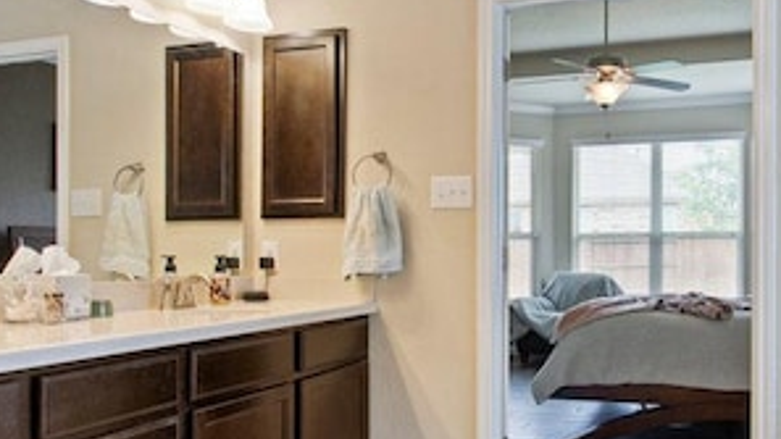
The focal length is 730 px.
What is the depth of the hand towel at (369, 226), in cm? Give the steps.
Opposite edges: (373, 185), (372, 276)
Actual size ≈ 34.3 cm
Size in the image = sqrt((373 - 372)^2 + (276 - 185)^2) = 91 px
Depth = focal length * actual size / size in the image = 730 * 34.3 / 91 = 275.2 cm
